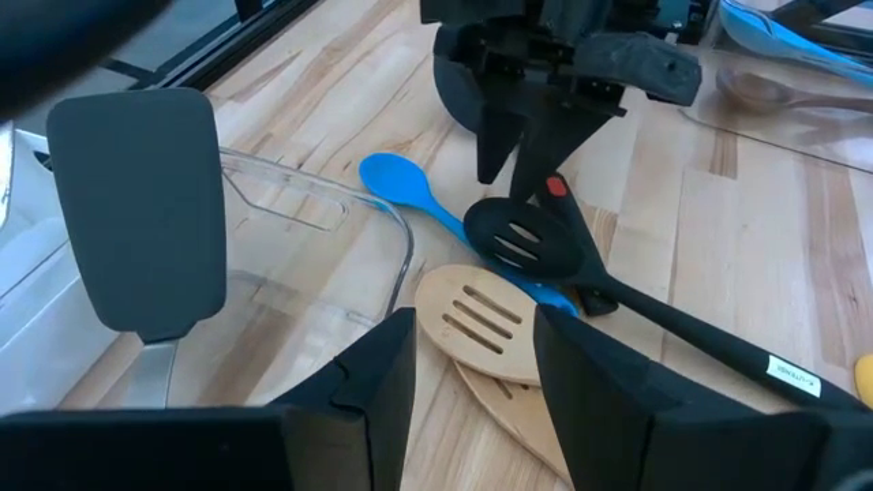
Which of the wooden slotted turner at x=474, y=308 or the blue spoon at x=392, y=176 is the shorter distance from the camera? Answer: The wooden slotted turner
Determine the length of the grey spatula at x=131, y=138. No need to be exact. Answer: 14 centimeters
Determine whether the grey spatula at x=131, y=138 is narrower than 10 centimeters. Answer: Yes
